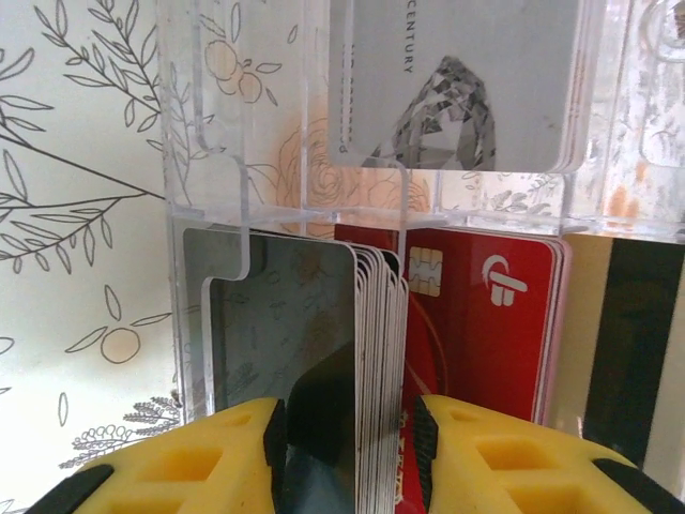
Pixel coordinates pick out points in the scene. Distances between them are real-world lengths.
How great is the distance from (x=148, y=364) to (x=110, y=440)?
2.1cm

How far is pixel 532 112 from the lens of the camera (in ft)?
0.241

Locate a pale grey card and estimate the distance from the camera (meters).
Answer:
(471, 75), 0.079 meters

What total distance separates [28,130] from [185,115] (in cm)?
3.3

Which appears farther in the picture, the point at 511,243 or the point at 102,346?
the point at 102,346

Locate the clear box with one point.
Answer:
(203,161)

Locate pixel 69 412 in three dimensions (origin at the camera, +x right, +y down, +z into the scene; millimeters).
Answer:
(-67, 38, 100)

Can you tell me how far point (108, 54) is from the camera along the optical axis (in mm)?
92

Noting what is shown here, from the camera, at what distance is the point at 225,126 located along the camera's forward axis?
0.113m

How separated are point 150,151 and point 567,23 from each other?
0.092 meters

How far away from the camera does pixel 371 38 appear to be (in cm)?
9.1

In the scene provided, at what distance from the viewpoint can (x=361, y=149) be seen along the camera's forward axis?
96 mm

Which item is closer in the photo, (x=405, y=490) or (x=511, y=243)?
(x=511, y=243)

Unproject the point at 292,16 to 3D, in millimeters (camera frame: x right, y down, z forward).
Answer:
(-15, -69, 120)

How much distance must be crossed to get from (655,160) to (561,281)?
0.384m

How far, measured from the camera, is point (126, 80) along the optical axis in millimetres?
96

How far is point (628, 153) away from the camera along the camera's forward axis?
0.321m

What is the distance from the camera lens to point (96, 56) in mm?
91
